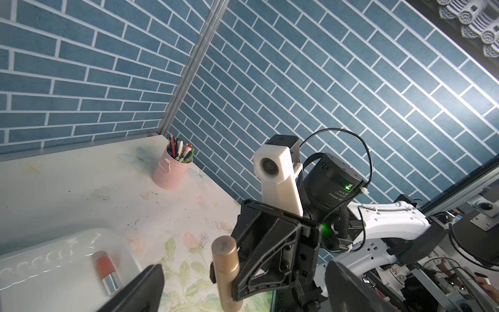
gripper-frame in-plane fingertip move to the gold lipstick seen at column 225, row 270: left by 0.5 inches, then down by 1.4 inches
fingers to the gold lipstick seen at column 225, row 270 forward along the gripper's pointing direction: 0.9 inches
